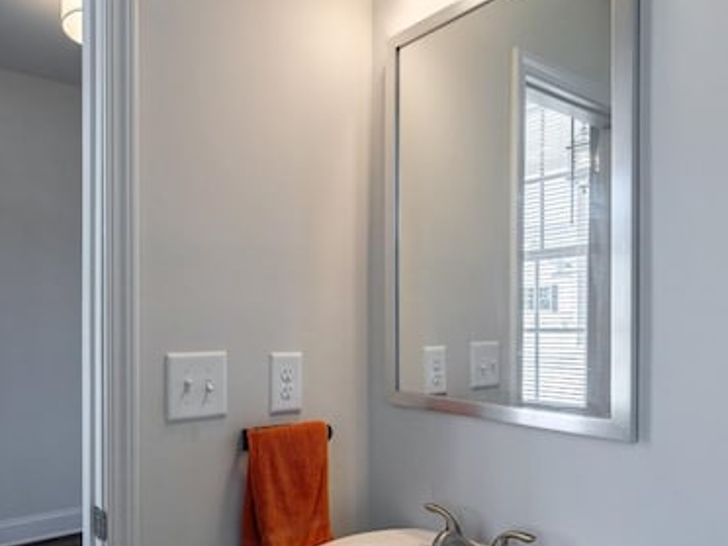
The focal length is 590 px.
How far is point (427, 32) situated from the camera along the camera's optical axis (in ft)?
4.80

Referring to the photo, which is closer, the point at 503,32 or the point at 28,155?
the point at 503,32

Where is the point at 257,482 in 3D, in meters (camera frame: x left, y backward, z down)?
(0.23, -1.22, 0.45)

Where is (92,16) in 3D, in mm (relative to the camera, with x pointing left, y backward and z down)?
(542, -1132, -511)

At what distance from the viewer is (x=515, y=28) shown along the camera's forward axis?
1.32 metres

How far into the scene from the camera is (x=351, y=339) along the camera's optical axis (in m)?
1.50

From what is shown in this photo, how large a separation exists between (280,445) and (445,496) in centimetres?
39

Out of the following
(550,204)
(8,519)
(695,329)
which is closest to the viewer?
(695,329)

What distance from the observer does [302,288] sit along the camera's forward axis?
1.40 m

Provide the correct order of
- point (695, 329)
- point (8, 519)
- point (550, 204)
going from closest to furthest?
point (695, 329)
point (550, 204)
point (8, 519)

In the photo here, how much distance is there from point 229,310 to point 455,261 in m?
0.53

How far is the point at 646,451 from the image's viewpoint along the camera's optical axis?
3.44 feet

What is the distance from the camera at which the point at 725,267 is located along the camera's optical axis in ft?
3.25

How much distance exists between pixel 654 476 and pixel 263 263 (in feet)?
2.74

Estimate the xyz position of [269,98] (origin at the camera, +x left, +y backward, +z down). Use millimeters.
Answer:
(224, -1361, -398)

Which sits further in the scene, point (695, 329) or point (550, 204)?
point (550, 204)

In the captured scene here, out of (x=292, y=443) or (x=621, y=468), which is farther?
(x=292, y=443)

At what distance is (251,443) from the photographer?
1228mm

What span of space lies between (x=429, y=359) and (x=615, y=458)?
0.45 metres

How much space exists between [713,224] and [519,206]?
0.37 meters

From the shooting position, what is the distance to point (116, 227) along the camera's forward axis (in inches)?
42.6

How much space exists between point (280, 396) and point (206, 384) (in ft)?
0.65

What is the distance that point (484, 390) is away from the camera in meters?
1.31
